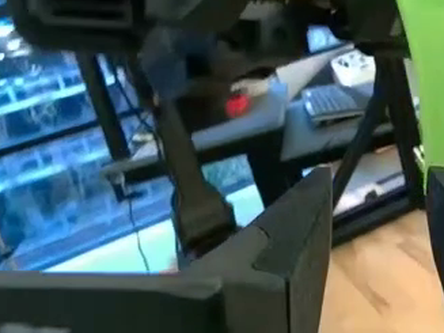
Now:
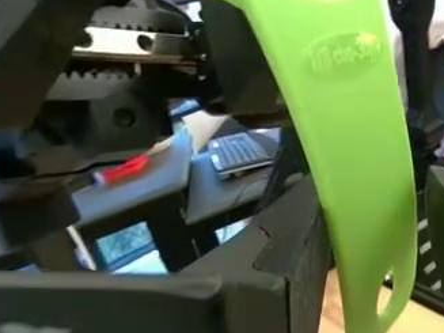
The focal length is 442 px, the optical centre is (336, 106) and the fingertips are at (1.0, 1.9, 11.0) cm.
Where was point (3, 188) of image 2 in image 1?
[189, 84]
